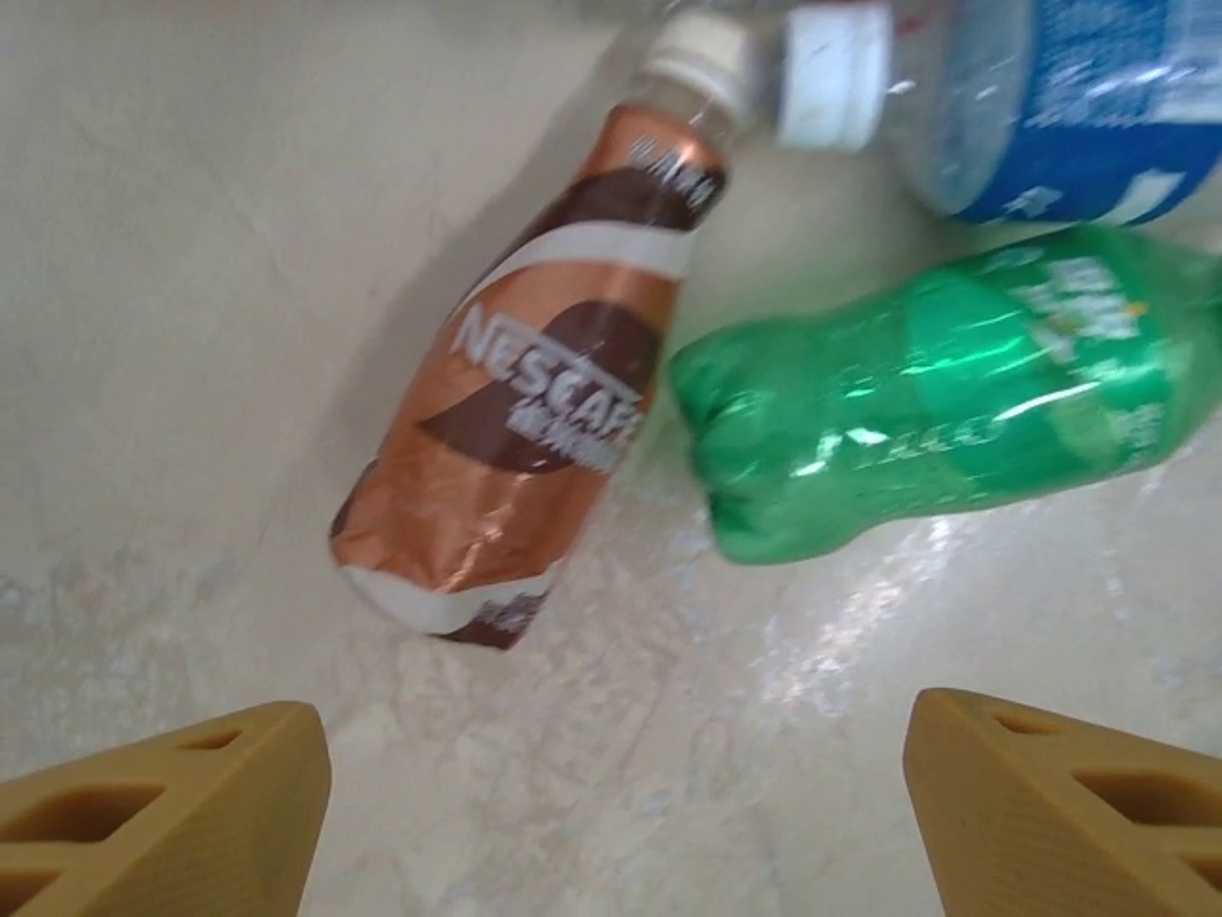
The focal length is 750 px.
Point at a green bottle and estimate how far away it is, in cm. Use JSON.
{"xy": [1045, 363], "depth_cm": 15.8}
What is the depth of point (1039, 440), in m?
0.163
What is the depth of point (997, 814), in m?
0.073
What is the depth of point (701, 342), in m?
0.186
